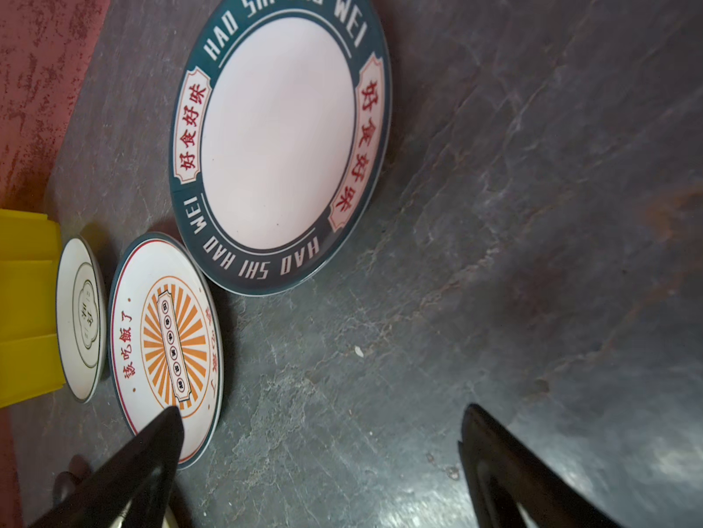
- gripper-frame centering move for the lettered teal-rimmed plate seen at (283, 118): left by 1.9 cm; up by 7.7 cm
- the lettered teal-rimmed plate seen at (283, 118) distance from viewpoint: 18.3 cm
